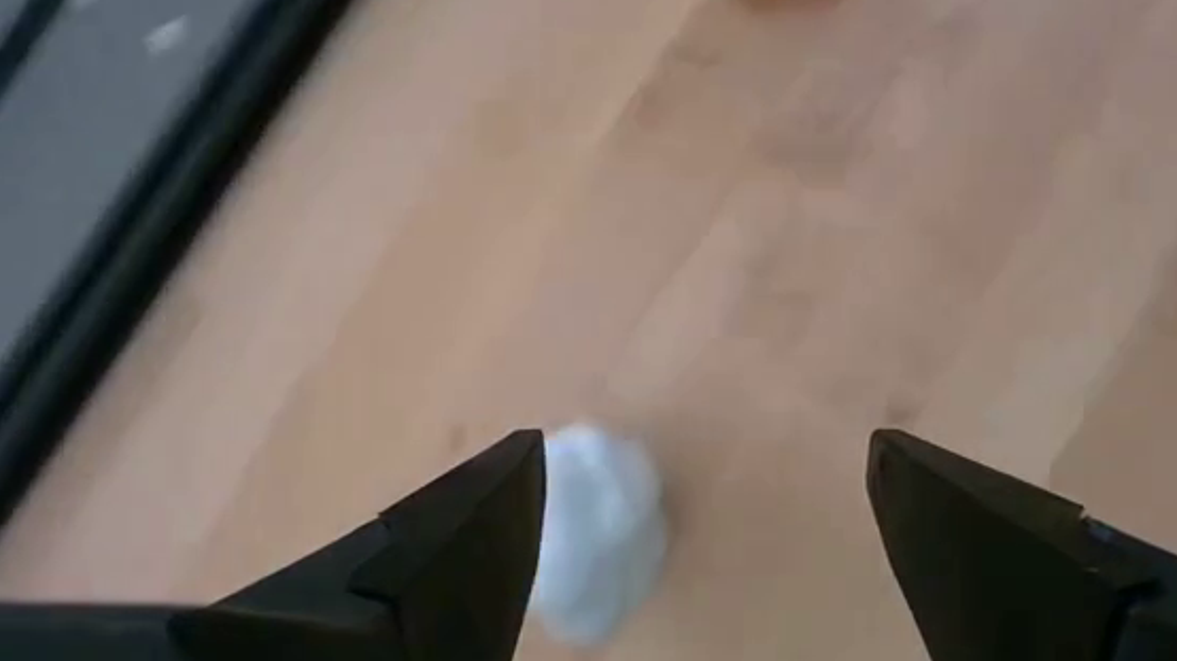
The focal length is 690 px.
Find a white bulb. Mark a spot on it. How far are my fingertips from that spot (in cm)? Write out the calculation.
Where the fingertips would meet: pixel (711, 473), depth ≈ 11.0 cm
White bulb: pixel (595, 528), depth ≈ 18.7 cm
Forward = object depth - fingertip depth = 18.7 - 11.0 = 7.7 cm
Right of the fingertips ≈ -2.4 cm
Down from the fingertips ≈ 2.8 cm
Straight-line distance = √(forward² + right² + down²) = √(7.7² + (-2.4)² + 2.8²) = 8.5 cm
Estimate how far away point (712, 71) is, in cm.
24.9
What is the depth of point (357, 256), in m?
0.250
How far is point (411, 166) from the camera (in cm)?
25.2
